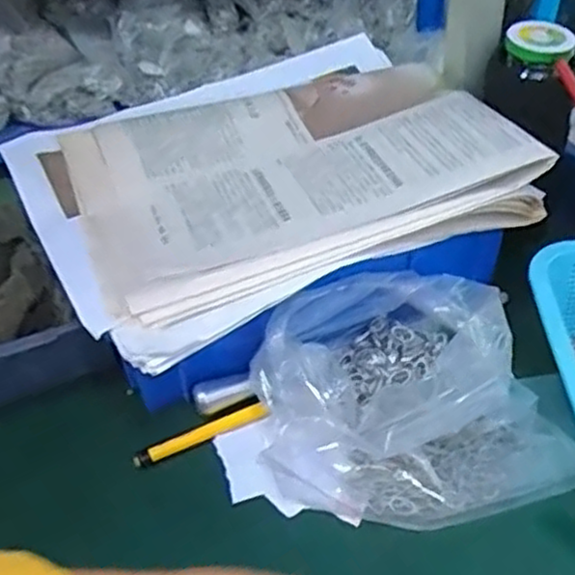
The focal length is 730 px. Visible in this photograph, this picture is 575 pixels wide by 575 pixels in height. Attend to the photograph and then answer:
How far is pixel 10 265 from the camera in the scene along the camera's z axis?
20.95 inches

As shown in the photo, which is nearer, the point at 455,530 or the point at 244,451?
the point at 455,530

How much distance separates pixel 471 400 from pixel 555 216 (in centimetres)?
26.9

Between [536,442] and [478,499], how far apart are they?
56 mm

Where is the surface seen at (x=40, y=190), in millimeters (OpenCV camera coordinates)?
(-161, -63, 524)

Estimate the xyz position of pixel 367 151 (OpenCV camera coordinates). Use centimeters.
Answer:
(5.6, -9.2, 50.2)

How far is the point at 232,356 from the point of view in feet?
1.642

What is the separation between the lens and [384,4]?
2068 millimetres

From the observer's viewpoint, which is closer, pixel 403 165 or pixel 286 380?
pixel 286 380

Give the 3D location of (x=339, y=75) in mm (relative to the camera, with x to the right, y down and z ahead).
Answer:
(43, -167, 589)

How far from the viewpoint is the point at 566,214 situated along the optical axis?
601mm

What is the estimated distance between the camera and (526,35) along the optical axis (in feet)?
1.626

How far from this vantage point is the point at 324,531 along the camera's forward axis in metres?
0.429

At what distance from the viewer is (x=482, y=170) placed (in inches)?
17.69

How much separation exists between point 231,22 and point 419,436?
202.2 centimetres

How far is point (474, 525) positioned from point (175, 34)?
81.09 inches

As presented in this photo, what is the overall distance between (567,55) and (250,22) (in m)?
1.842

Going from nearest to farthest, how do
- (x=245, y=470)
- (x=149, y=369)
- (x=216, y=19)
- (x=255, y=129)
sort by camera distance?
(x=149, y=369)
(x=245, y=470)
(x=255, y=129)
(x=216, y=19)

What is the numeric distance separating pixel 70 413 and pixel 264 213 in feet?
0.621

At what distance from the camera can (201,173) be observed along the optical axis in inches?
20.08

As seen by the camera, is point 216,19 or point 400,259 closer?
point 400,259

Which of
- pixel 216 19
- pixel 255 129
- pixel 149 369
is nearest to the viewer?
pixel 149 369

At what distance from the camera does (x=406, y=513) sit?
421mm
